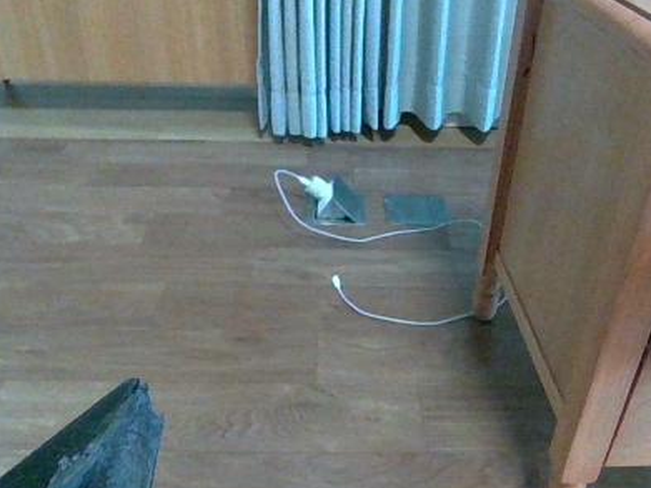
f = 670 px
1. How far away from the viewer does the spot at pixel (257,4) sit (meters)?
1.437 m
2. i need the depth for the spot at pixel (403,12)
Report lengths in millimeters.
1370 mm
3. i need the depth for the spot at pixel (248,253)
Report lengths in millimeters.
1116 mm
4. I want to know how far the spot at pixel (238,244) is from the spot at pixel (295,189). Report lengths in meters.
0.224 m
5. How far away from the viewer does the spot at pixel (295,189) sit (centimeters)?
131.6 cm
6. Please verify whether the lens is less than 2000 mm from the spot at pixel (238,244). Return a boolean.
True
